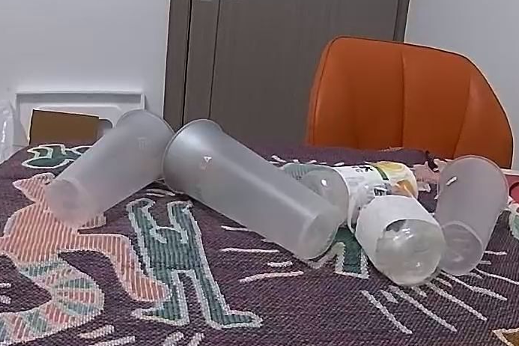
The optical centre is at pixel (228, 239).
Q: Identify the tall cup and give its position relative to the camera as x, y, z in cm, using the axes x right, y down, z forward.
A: [2.9, -2.6, 50.9]
